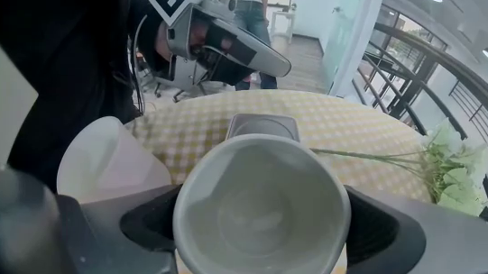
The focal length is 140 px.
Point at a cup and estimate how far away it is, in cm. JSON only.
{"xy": [261, 218], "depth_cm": 9.5}
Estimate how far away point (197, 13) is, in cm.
10.3
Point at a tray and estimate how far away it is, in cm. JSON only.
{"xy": [263, 128], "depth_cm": 17.7}
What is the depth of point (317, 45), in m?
3.141
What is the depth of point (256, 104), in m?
0.238
